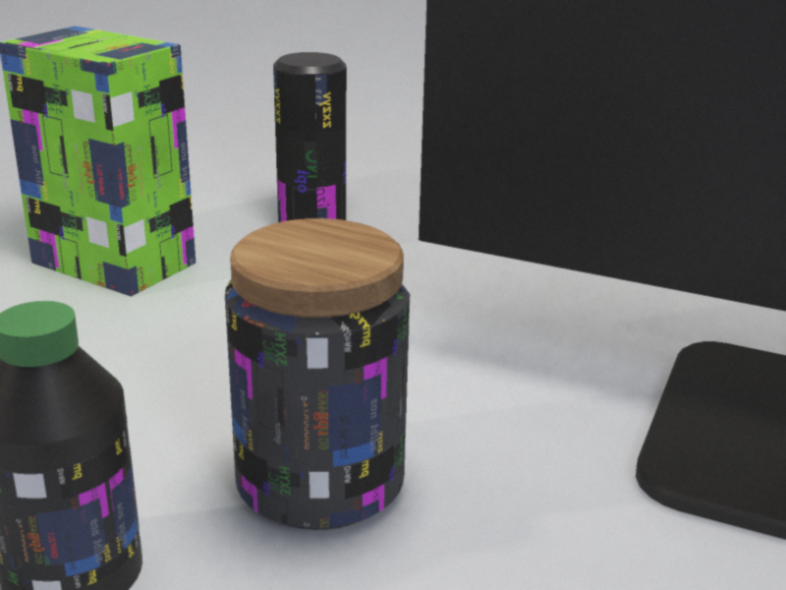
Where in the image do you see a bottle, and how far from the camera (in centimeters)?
(62,460), 39.1 centimeters

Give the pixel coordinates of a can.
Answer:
(310, 136)

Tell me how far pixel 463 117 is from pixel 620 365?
187mm

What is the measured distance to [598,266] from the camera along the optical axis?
547mm

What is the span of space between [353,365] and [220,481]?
0.390 feet

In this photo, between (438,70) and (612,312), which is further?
(612,312)

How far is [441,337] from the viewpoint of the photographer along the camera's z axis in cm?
64.7

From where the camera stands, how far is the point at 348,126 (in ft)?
3.430

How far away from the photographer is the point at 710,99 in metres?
0.488

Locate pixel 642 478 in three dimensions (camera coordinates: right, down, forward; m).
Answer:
(0.123, 0.091, 0.505)

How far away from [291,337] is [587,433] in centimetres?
20.4

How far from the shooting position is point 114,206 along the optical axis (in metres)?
0.662

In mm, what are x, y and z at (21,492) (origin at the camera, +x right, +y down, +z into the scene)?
(-144, 76, 394)

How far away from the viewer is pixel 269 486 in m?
0.465

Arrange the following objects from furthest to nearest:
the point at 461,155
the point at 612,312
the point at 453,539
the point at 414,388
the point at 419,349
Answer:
the point at 612,312 > the point at 419,349 > the point at 414,388 > the point at 461,155 > the point at 453,539

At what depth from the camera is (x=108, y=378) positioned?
414 mm

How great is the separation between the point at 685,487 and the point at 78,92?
0.430 metres

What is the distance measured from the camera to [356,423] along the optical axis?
17.67 inches

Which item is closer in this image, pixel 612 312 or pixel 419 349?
pixel 419 349
